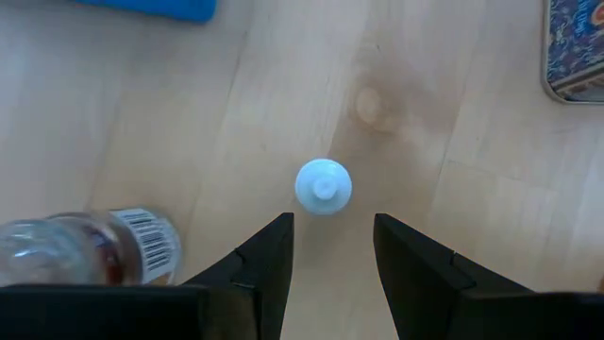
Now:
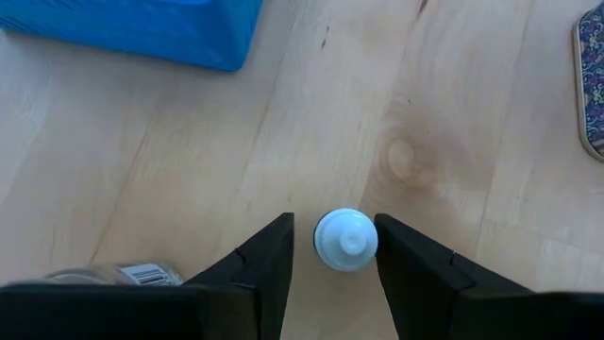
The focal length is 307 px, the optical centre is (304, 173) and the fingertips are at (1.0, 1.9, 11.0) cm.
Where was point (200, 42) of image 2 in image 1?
out of view
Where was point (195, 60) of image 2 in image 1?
[164, 12]
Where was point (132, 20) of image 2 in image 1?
out of view
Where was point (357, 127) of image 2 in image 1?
[326, 79]
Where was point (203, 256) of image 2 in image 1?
[187, 201]
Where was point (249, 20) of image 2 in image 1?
out of view
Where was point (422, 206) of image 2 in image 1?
[387, 149]
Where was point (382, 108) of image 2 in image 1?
[351, 58]
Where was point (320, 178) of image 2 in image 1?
[292, 126]
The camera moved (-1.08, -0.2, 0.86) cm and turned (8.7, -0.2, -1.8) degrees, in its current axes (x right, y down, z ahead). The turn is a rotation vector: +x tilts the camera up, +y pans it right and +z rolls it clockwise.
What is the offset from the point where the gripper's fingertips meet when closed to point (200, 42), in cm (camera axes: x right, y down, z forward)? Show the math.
Same point in image 1: out of view, so can't triangulate
Depth ≈ 10.6 cm
Right of the camera = (x - centre x) * depth / focal length = (200 - 304) * 10.6 / 307 = -3.6 cm
Down from the camera = (y - centre y) * depth / focal length = (42 - 173) * 10.6 / 307 = -4.5 cm
From the fingertips = (right, down, depth) - fingertips = (-3.6, -4.5, 10.6) - (1.0, 1.9, 11.0) = (-4.6, -6.4, -0.4) cm
Would the fingertips close on that exact spot? no
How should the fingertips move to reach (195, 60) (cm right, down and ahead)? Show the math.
Same point in image 1: (164, 12)
Lens distortion: small
With the camera's turn undone = (164, 12) rotated by (-8.7, 0.2, 1.8) degrees = (178, 64)
Parallax in x = 178 - 195 = -17 px
Pixels from centre = 178 - 304 = -126 px
Depth = (focal length * move right - pixels from centre * move ahead) / parallax = (307 * (-1.08) - (-126) * 0.86) / (-17) = (-331.56 - (-108.36)) / (-17) = -223.2 / (-17) = 13.1 cm
Right of the camera = (x - centre x) * depth / focal length = (195 - 304) * 13.1 / 307 = -4.7 cm
Down from the camera = (y - centre y) * depth / focal length = (60 - 173) * 13.1 / 307 = -4.8 cm
From the fingertips = (right, down, depth) - fingertips = (-4.7, -4.8, 13.1) - (1.0, 1.9, 11.0) = (-5.7, -6.7, 2.1) cm
Would the fingertips close on that exact spot? no
